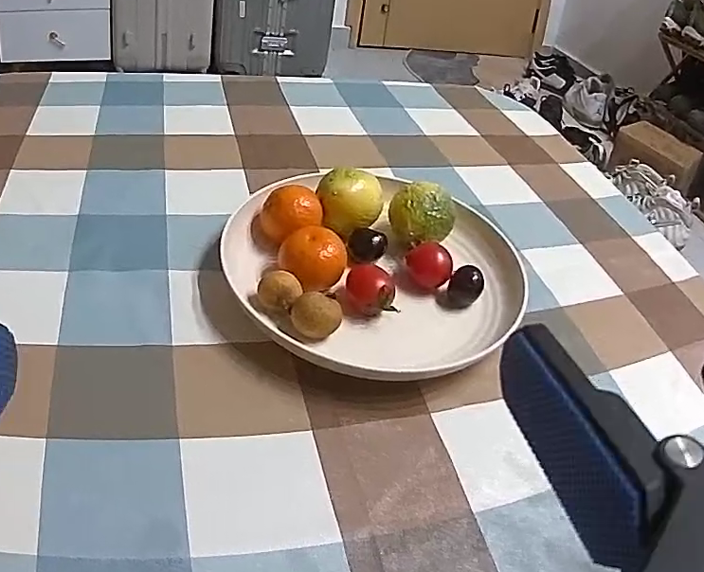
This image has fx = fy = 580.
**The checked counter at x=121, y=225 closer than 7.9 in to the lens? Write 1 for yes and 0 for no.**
0

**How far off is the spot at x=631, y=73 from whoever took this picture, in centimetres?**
237.8 cm, roughly.

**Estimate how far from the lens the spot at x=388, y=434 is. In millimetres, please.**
Maybe 287 mm.

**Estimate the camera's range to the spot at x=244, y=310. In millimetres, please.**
315 mm, roughly.

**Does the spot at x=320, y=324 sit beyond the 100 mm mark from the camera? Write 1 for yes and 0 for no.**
1

